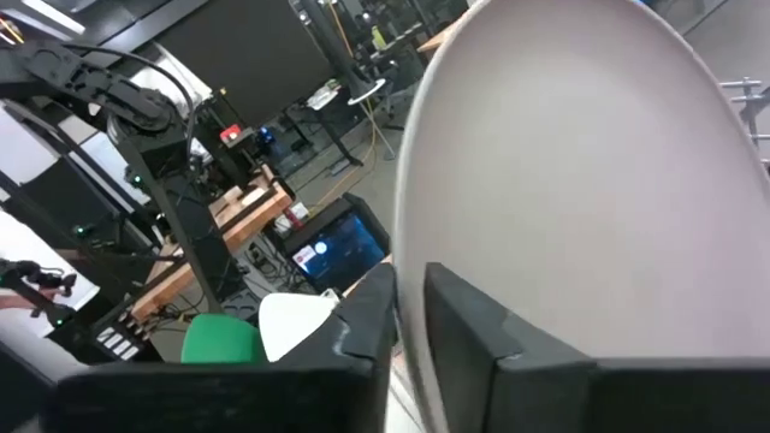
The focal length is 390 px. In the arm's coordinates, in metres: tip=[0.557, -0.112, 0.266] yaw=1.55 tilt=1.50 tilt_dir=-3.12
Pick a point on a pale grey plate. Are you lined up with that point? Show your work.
Pale grey plate: at (578, 194)
Where the gripper would land if lowered vertically: (421, 278)
Error right in the image ≈ 0.059 m
Error up in the image ≈ 0.055 m
Image right, in the arm's axes = (cos(yaw), sin(yaw)) = (cos(1.55), sin(1.55)) = (0.021, 1.000)
Image up, in the arm's axes = (-sin(yaw), cos(yaw)) = (-1.000, 0.021)
Move = error right × image right + error up × image up = 0.059 × (0.021, 1.000) + 0.055 × (-1.000, 0.021) = (-0.054, 0.060) m
Target = tip + move = (0.557, -0.112) + (-0.054, 0.060) = (0.503, -0.052) m
Length of the move = √((-0.054)² + 0.060²) = 0.081 m
Lined up (within 0.02 m)? 0.081 ≥ 0.02, so no
